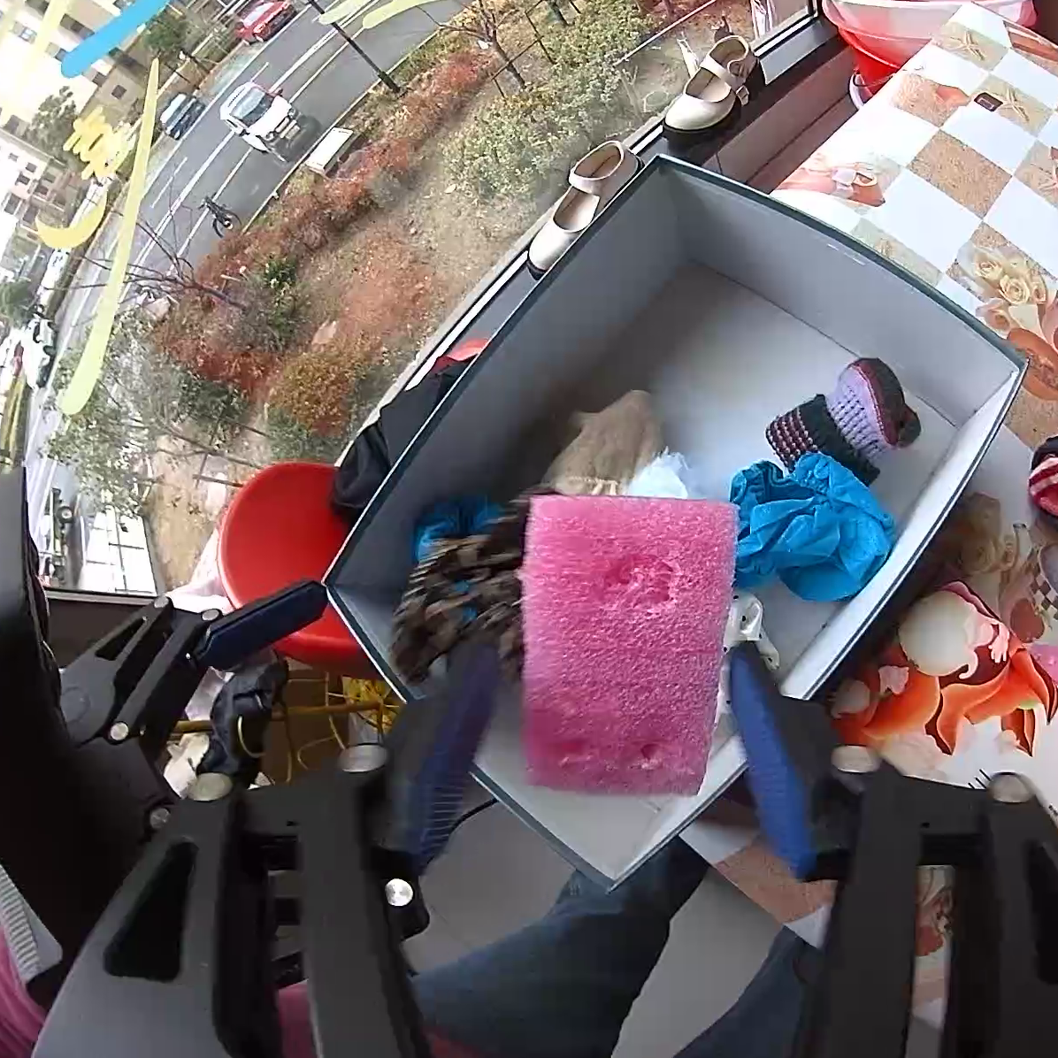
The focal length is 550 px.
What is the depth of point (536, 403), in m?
0.303
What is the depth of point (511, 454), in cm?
31.4
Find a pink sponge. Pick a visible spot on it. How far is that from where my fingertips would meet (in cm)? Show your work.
Where the fingertips would meet: at (614, 663), depth: about 12.9 cm
Pink sponge: at (626, 585), depth: about 10.5 cm
Forward = object depth - fingertip depth = 10.5 - 12.9 = -2.4 cm
Right of the fingertips: about 0.2 cm
Down from the fingertips: about -2.3 cm
Straight-line distance = sqrt(forward^2 + right^2 + down^2) = sqrt((-2.4)^2 + 0.2^2 + (-2.3)^2) = 3.3 cm
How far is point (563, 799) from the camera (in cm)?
23.6
